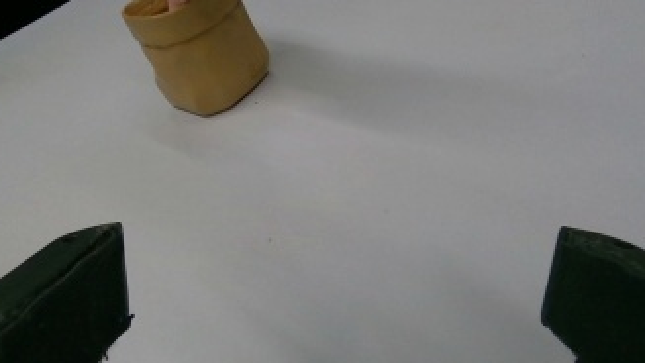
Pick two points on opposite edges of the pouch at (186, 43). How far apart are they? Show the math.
Physical span ≈ 7.4 cm
Edges: (150, 62), (247, 12)
Span in the image = sqrt((247 - 150)^2 + (62 - 12)^2) = 109 px
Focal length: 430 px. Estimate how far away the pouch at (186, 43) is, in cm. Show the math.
Depth = focal length * physical span / span in the image = 430 * 7.4 / 109 = 29.2 cm
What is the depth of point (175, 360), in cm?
18.7
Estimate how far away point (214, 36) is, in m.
0.275
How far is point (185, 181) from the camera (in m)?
0.267
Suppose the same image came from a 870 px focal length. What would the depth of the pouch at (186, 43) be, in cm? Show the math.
Depth = focal length * physical span / span in the image = 870 * 7.4 / 109 = 59.1 cm
